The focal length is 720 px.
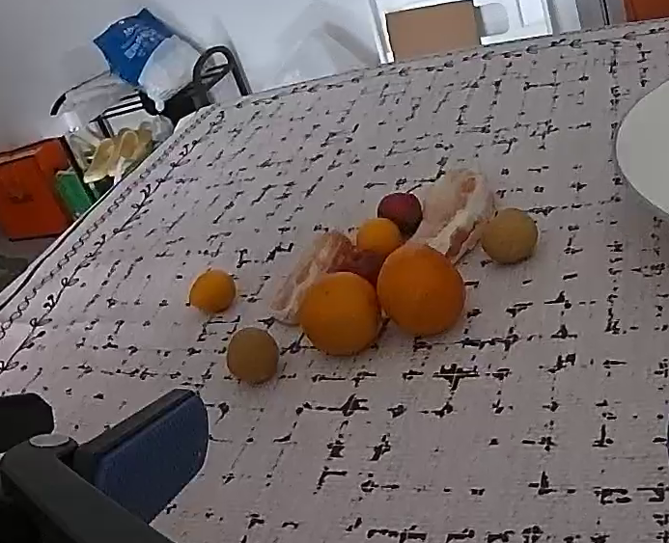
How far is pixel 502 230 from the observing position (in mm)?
347

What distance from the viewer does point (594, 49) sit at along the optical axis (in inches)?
21.25

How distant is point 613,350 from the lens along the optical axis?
0.282 metres

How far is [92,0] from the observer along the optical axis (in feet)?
7.066

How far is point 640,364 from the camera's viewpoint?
270 mm

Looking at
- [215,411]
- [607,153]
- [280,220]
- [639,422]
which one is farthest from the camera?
[280,220]

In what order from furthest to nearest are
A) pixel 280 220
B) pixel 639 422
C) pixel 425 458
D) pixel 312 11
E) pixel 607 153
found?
1. pixel 312 11
2. pixel 280 220
3. pixel 607 153
4. pixel 425 458
5. pixel 639 422

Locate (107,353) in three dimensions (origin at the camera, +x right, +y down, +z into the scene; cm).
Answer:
(-13.7, 5.0, 41.8)

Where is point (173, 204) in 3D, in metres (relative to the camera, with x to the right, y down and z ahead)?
(-0.129, -0.052, 0.566)

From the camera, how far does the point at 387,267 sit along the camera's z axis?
332mm

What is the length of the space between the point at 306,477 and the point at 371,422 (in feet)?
0.122

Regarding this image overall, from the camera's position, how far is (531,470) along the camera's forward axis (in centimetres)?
25.0

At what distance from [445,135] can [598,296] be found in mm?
215

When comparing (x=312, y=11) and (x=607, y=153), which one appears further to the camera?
(x=312, y=11)

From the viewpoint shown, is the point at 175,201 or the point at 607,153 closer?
the point at 607,153

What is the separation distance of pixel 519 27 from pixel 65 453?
6.112 ft

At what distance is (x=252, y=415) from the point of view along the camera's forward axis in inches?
13.07

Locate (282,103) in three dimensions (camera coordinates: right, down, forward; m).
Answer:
(-0.052, -0.160, 0.681)

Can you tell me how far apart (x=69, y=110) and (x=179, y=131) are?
1630mm

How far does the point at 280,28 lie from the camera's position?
79.91 inches

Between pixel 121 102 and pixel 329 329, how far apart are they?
1.974 m

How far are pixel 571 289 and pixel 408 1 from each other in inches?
65.83

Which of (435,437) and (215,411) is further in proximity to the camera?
(215,411)
